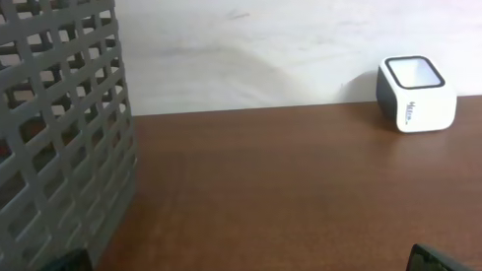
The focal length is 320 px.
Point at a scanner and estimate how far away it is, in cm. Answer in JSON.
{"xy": [416, 94], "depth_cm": 47.6}
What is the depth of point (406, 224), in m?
0.336
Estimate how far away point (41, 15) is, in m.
0.212
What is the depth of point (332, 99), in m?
0.626
